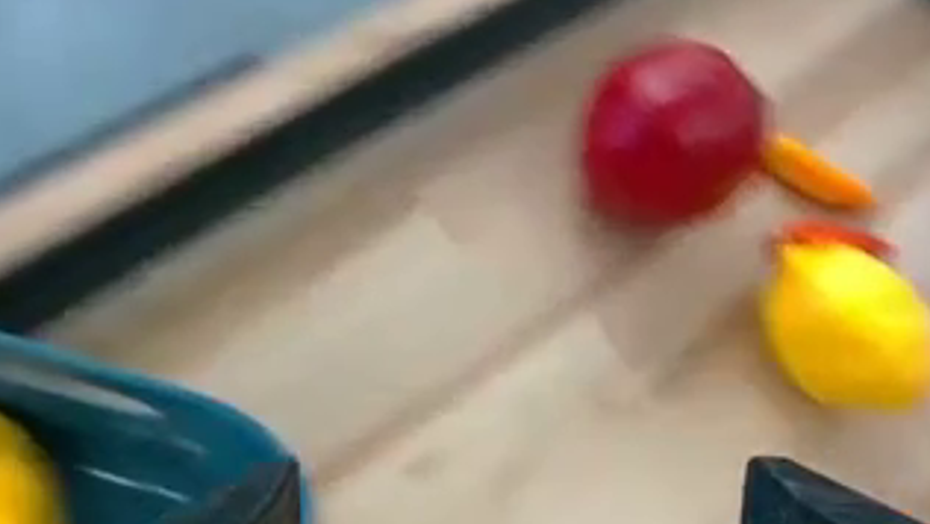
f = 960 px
Operator: Does a 3 cm opening suffice to grasp the red fruit across its width?
Robot: No
